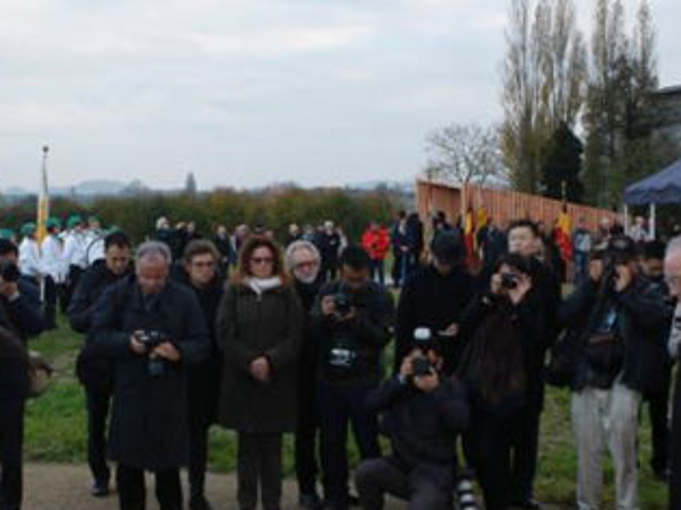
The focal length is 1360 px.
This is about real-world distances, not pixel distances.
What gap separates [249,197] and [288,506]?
30.8m

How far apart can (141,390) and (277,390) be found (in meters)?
0.95

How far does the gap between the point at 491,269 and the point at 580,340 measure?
879 millimetres

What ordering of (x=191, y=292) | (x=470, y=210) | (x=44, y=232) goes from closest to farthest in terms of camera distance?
(x=191, y=292)
(x=44, y=232)
(x=470, y=210)

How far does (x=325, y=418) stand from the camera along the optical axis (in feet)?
27.8

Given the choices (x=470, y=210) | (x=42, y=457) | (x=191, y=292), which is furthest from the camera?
(x=470, y=210)

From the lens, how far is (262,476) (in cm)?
831

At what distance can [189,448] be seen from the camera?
26.2ft

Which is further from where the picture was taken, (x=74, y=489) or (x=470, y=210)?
(x=470, y=210)

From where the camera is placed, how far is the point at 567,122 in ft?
168

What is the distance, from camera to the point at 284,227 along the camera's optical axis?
126ft

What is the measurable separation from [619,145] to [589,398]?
4388 cm

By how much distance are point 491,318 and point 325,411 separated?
1167mm

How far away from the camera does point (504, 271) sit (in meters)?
8.35

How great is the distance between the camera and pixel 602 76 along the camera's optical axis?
51807mm

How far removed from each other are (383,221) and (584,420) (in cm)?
3205

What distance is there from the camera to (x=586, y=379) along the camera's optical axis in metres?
8.32

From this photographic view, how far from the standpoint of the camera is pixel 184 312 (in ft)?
26.1

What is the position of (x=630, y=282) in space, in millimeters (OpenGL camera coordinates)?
(1711, -167, -8330)

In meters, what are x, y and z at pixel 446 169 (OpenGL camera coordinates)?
(4.19, 3.41, -55.59)

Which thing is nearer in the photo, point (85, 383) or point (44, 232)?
point (85, 383)

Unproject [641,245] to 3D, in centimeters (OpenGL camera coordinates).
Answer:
(185, 5, -868)

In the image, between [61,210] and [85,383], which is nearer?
[85,383]
